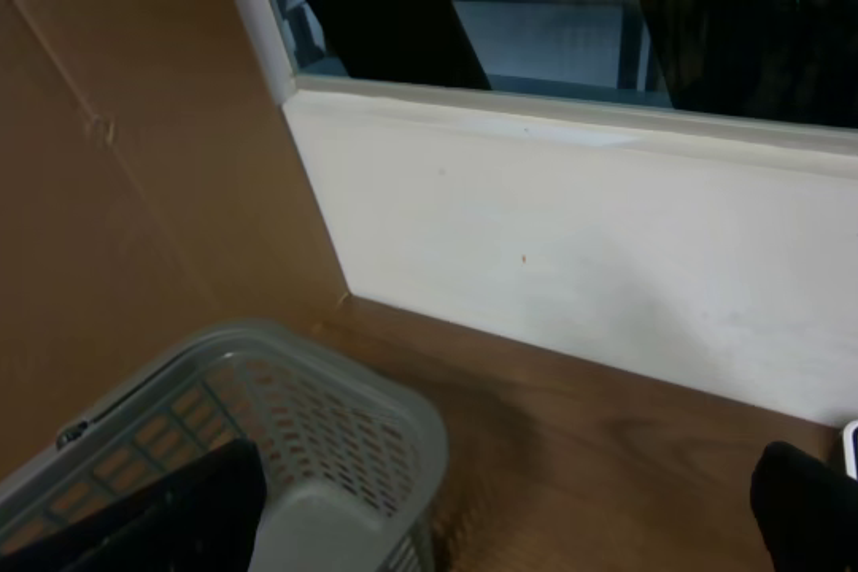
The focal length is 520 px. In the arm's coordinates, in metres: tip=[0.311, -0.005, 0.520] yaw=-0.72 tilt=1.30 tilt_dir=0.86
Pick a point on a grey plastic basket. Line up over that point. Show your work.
Grey plastic basket: at (347, 431)
Where the gripper would land: below the picture
Error right in the picture ≈ -0.169 m
Error up in the picture ≈ 0.235 m
Picture right, in the arm's axes = (cos(yaw), sin(yaw)) = (cos(-0.72), sin(-0.72)) = (0.752, -0.659)
Picture up, in the arm's axes = (-sin(yaw), cos(yaw)) = (0.659, 0.752)
Move = error right * picture right + error up * picture up = -0.169 * (0.752, -0.659) + 0.235 * (0.659, 0.752) = (0.028, 0.288) m
Target = tip + move = (0.311, -0.005) + (0.028, 0.288) = (0.339, 0.283) m
Distance to move = sqrt(0.028^2 + 0.288^2) = 0.289 m
Lined up before moving (within 0.02 m)? 0.289 >= 0.02, so no
